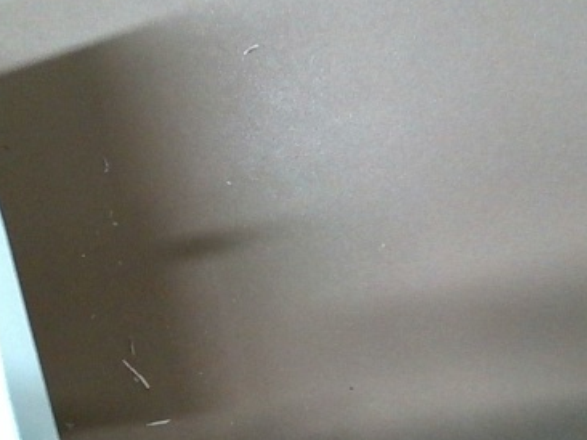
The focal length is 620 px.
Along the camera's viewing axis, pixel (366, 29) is 253 millimetres out.
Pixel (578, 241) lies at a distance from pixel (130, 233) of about 186 millimetres.
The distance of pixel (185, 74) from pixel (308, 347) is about 128 millimetres.
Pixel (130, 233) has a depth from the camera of 275 millimetres.
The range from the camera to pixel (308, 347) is 265 millimetres.
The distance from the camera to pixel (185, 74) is 266 millimetres.
